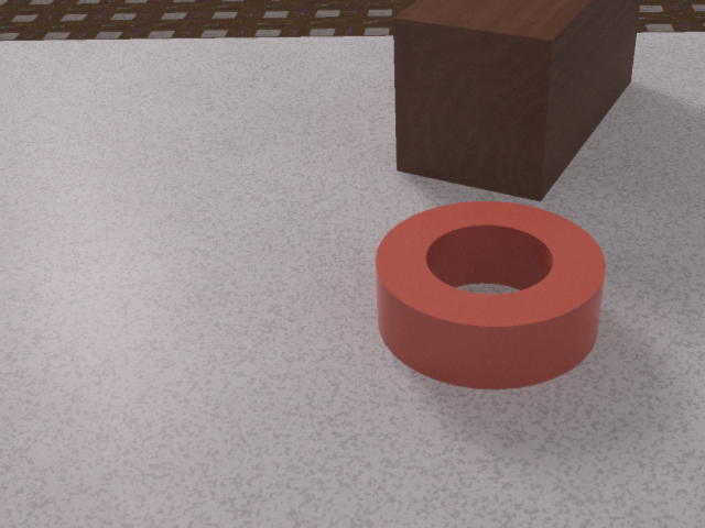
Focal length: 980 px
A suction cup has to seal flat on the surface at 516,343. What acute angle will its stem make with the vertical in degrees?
90°.
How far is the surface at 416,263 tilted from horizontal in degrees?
0°.
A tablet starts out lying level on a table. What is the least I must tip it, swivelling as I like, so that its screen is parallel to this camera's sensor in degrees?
57°.
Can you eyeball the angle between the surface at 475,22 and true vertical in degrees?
90°.
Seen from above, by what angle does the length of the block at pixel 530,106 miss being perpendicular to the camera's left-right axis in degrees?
30°.
